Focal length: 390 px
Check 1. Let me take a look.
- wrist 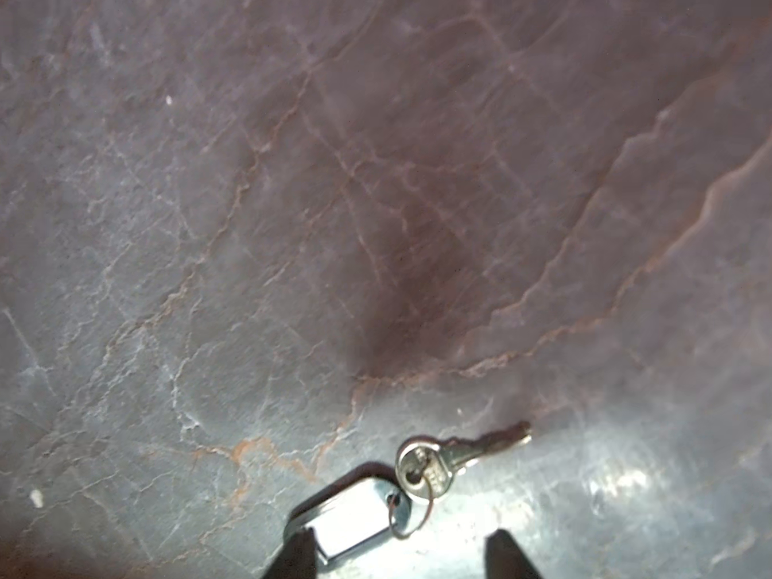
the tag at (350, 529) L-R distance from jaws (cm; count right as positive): -1.5
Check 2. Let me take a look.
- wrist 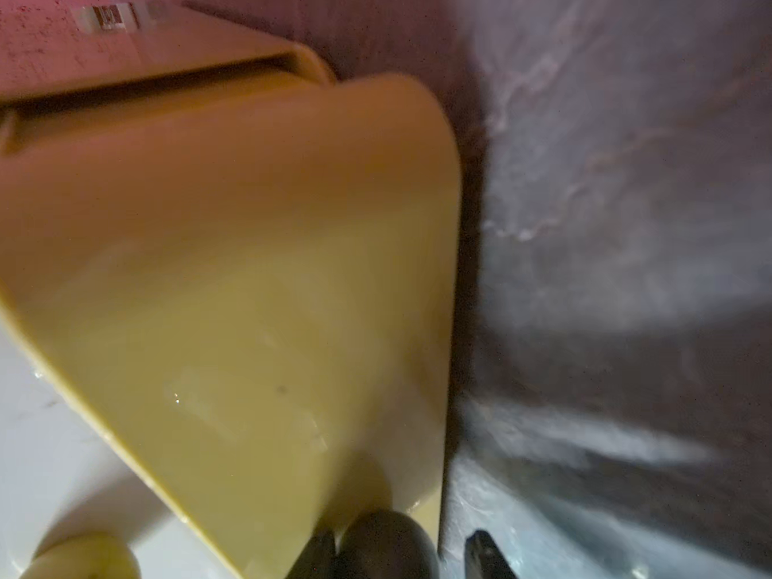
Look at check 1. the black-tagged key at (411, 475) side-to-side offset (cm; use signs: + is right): 0.4
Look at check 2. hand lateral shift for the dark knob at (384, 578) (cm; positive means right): -0.3
